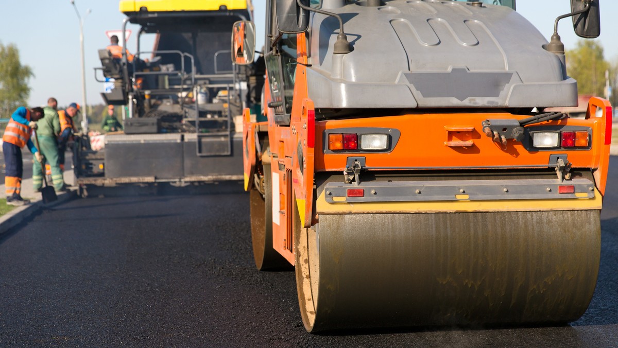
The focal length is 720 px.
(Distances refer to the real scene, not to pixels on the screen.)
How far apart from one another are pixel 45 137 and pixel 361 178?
10481 mm

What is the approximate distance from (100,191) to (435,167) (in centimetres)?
1008

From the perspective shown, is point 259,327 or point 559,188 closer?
point 559,188

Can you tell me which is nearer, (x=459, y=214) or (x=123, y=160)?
(x=459, y=214)

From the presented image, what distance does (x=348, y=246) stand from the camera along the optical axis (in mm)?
3674

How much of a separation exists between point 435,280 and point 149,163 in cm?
836

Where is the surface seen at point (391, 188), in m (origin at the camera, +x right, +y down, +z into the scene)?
(0.42, 0.07, 3.66)

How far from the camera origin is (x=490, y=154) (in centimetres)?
372

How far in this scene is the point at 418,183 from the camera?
3.70 metres

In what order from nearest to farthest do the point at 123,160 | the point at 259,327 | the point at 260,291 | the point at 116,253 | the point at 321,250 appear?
the point at 321,250 < the point at 259,327 < the point at 260,291 < the point at 116,253 < the point at 123,160

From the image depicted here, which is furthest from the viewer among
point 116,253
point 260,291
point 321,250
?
point 116,253

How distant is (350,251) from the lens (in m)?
3.68

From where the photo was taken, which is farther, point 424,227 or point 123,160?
point 123,160

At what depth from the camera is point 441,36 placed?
13.4 feet

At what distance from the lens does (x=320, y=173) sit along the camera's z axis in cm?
372

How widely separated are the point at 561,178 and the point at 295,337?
172 centimetres

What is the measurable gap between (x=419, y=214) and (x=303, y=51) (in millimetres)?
1239

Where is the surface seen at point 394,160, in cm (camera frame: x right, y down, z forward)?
(44, -7, 369)

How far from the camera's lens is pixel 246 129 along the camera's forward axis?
6.38 m

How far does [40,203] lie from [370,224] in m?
8.72

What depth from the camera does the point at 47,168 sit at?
13891 millimetres

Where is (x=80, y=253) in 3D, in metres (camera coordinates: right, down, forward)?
(-2.27, 0.78, 7.17)

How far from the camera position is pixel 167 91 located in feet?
40.5
